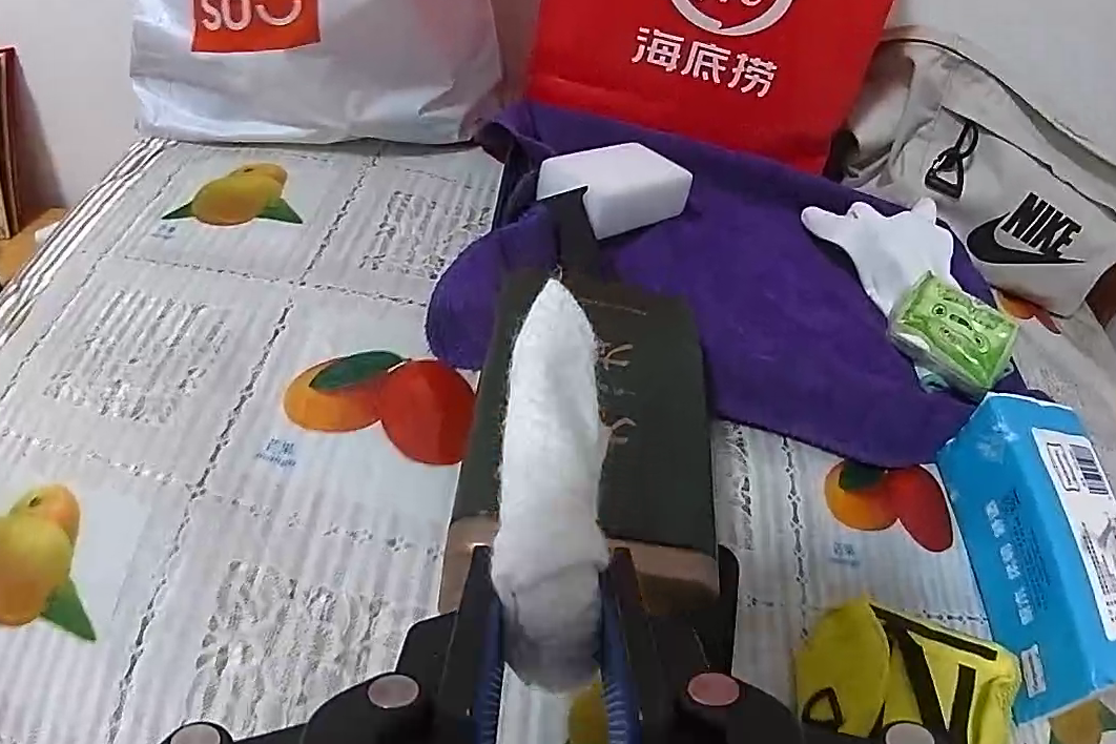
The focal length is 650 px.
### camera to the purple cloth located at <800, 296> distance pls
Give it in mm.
370 millimeters

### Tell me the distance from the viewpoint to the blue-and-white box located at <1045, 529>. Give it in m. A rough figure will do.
0.22 meters

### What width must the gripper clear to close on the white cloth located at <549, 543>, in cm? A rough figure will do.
2 centimeters

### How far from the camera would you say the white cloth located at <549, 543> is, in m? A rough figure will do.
0.11 meters

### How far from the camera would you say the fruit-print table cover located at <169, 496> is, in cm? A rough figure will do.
22 centimeters

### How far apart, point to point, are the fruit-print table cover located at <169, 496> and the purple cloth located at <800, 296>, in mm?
351 millimeters

